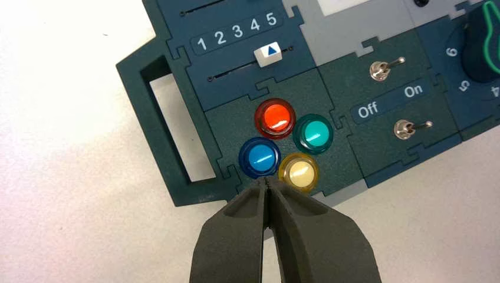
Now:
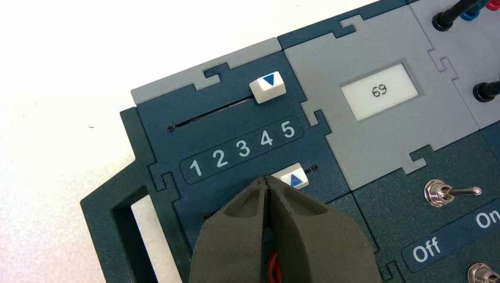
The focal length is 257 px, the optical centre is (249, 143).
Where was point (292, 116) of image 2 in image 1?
[274, 9]
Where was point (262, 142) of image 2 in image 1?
[252, 27]
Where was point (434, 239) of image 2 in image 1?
[374, 103]
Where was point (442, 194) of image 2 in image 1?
[382, 72]
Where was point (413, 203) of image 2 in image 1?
[361, 77]
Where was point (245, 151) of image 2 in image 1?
[239, 33]
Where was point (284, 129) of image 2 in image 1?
[268, 18]
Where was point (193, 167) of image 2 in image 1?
[200, 43]
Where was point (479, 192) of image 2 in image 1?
[402, 60]
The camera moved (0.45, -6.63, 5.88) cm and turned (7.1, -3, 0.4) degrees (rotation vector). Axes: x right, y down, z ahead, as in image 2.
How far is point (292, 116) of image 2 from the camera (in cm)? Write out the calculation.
Match in image 1: (274, 9)
Lens distortion: small
Without the rotation = (274, 9) rotated by (-7.1, 3, -0.4) degrees = (285, 46)
Parallax in y = 46 − 116 = -70 px
Pixels from centre = 46 − 143 = -97 px
Depth = (focal length × move down − pixels from centre × move ahead) ÷ parallax = (257 × (-6.63) − (-97) × 5.88) ÷ (-70) = (-1703.91 − (-570.36)) ÷ (-70) = -1133.55 ÷ (-70) = 16.2 cm
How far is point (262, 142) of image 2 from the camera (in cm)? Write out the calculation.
Match in image 1: (252, 27)
Lens distortion: small
Without the rotation = (252, 27) rotated by (-7.1, 3, -0.4) degrees = (264, 63)
Parallax in y = 63 − 142 = -79 px
Pixels from centre = 63 − 143 = -80 px
Depth = (focal length × move down − pixels from centre × move ahead) ÷ parallax = (257 × (-6.63) − (-80) × 5.88) ÷ (-79) = (-1703.91 − (-470.4)) ÷ (-79) = -1233.51 ÷ (-79) = 15.6 cm
